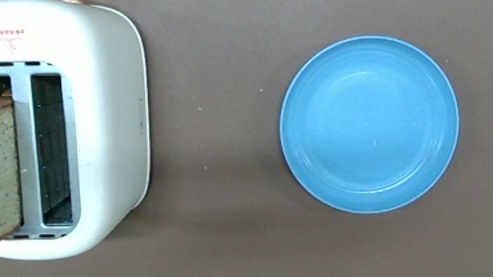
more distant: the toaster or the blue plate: blue plate
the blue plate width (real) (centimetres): 19.8
